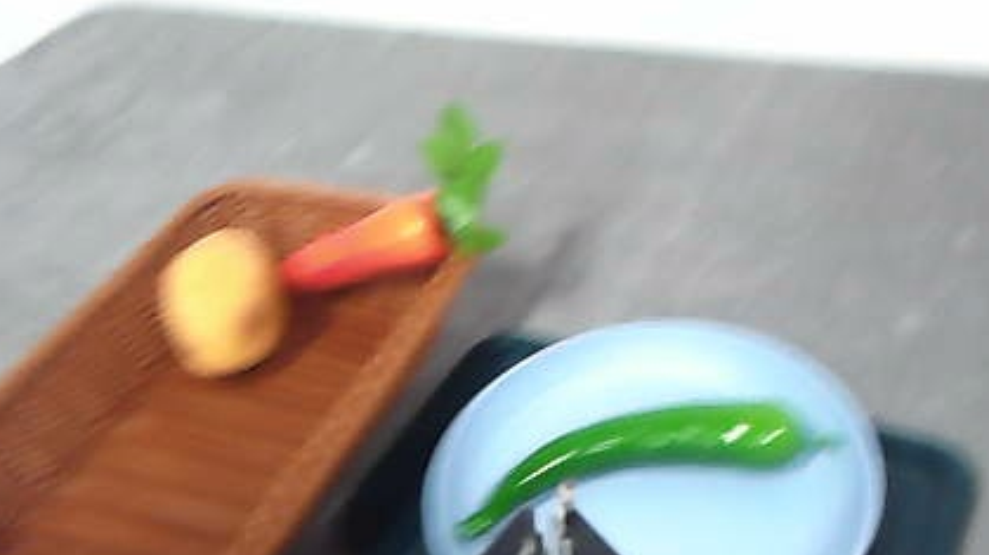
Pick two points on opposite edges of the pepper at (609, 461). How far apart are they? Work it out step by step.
True size ≈ 14.2 cm
Endpoints: (494, 489), (799, 418)
Size in the image = sqrt((799 - 494)^2 + (489 - 418)^2) = 313 px
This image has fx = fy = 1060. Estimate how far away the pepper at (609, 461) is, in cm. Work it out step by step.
Depth = focal length * true size / size in the image = 1060 * 14.2 / 313 = 48.1 cm
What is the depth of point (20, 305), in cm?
68.6
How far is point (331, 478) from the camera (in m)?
0.524
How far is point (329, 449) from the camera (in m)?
0.467
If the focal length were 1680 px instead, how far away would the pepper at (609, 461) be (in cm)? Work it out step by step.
Depth = focal length * true size / size in the image = 1680 * 14.2 / 313 = 76.2 cm
